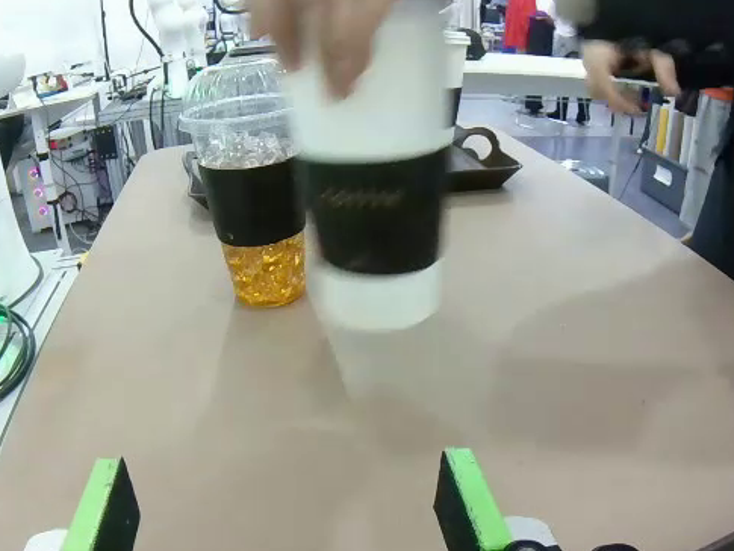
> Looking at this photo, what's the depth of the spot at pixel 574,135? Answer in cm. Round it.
452
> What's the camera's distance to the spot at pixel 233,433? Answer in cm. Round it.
29
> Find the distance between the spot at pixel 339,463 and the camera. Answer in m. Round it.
0.27
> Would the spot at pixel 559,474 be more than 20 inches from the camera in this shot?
No
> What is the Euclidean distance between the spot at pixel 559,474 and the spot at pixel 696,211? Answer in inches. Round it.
112
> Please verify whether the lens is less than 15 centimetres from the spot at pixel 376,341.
No
